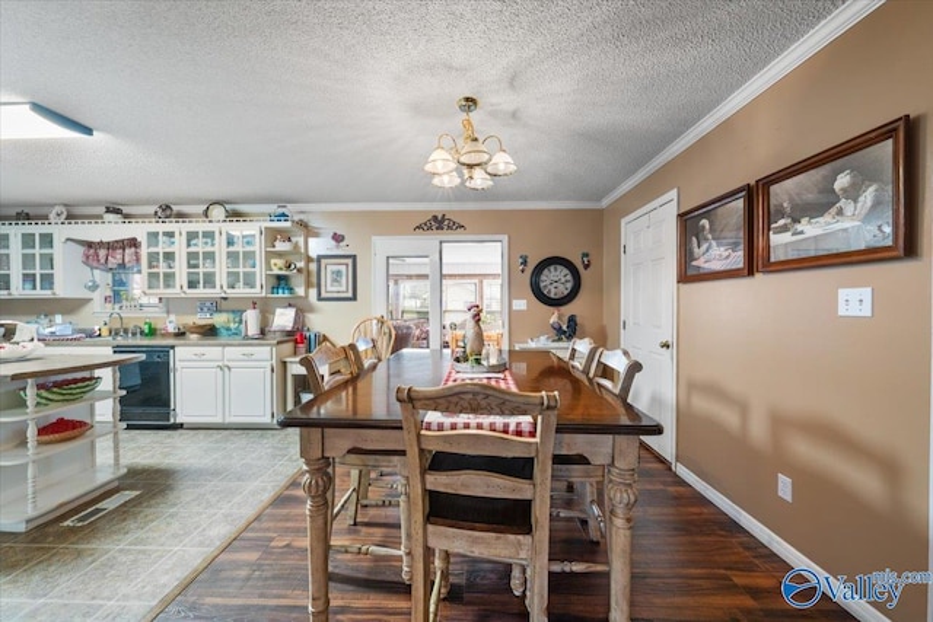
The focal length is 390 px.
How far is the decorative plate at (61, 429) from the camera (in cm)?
235.4
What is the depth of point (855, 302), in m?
1.50
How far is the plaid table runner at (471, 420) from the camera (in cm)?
125.7
